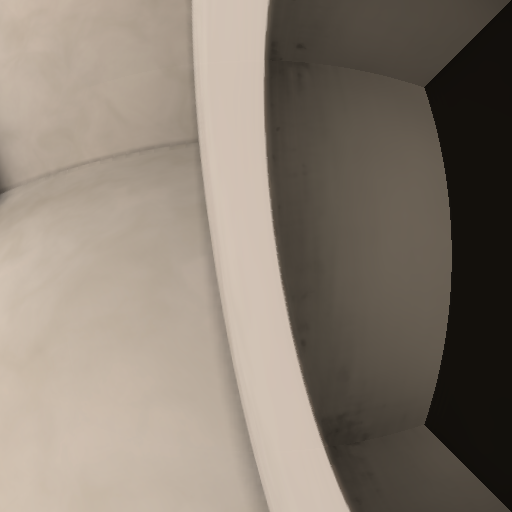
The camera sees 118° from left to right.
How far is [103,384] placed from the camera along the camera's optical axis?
44.4cm

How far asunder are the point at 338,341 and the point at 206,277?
59.9 cm

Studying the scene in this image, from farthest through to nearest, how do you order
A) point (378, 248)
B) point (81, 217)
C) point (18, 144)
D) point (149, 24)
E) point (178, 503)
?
point (18, 144) → point (149, 24) → point (81, 217) → point (178, 503) → point (378, 248)

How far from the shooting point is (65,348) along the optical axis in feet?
1.63

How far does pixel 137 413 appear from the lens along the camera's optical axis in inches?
16.02

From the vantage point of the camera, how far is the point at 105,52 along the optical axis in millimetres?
1082

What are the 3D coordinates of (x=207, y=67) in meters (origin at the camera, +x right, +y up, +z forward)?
(-0.017, 0.066, 0.069)

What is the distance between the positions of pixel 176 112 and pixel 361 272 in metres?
1.89

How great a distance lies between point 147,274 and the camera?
71.0 centimetres

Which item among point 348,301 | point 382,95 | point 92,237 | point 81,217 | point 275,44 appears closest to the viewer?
point 382,95

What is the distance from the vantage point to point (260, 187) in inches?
0.86

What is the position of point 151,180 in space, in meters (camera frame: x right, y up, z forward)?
(-0.565, 0.408, 1.226)

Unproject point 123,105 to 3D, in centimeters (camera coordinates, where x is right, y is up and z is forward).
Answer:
(-95.6, 108.6, 139.3)

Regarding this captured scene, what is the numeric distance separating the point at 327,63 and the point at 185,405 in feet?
1.82

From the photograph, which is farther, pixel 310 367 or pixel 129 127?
pixel 129 127

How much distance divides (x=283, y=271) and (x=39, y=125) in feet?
7.32

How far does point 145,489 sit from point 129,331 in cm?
38.4

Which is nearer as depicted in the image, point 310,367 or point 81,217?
point 310,367

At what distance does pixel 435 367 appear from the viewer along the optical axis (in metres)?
0.06

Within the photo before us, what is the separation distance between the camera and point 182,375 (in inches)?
19.07

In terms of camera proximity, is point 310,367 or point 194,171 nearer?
point 310,367

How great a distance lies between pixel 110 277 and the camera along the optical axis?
69.5 centimetres

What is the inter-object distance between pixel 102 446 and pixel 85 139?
197.3cm
